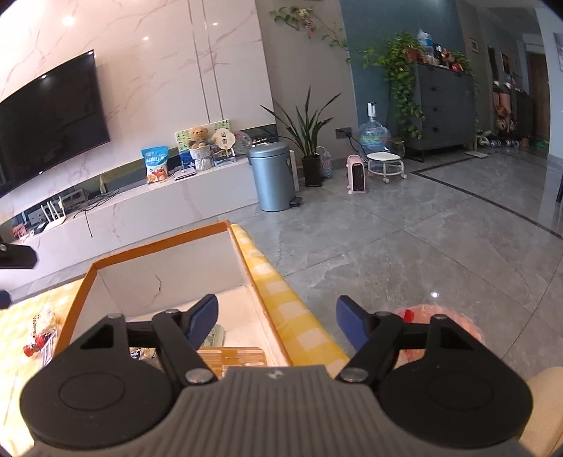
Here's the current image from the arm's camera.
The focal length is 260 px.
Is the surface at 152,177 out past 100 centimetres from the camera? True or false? True.
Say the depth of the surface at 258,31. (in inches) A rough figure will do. 58 inches.
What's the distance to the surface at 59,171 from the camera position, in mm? 1355 millimetres.
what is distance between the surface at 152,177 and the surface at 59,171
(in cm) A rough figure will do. 75 centimetres.
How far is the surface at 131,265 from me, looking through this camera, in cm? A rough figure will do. 32 centimetres.
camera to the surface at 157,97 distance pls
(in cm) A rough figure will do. 146 centimetres.
